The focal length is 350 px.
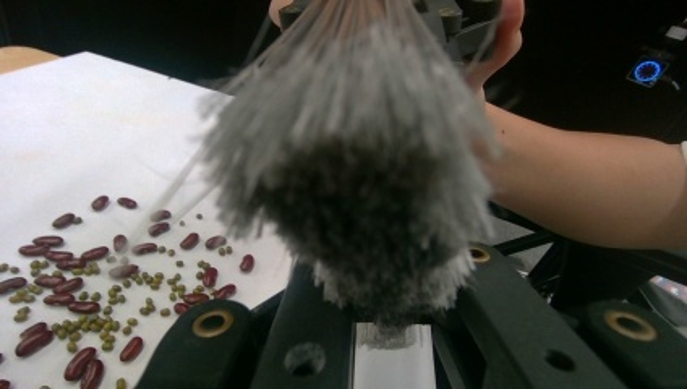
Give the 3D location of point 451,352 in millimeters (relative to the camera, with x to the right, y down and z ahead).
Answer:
(22, 32, 71)

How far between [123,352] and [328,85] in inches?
8.35

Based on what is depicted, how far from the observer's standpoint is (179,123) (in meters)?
0.406

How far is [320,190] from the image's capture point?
5.0 cm

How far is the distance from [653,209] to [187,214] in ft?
1.215

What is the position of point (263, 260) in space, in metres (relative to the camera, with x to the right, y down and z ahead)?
(-0.063, 0.051, 0.275)

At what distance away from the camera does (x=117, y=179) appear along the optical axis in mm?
306

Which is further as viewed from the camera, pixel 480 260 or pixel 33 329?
pixel 33 329

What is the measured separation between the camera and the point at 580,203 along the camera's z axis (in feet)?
0.877

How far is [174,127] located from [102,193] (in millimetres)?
133

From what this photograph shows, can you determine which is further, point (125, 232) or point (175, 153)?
point (175, 153)

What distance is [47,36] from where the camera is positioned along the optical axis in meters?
1.005

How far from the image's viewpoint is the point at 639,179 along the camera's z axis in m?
0.264

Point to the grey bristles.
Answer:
(357, 170)

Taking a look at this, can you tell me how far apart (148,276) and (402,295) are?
225mm

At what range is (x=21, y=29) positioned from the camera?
1025mm

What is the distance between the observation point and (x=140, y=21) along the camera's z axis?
88.8 centimetres

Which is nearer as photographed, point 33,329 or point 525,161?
point 33,329
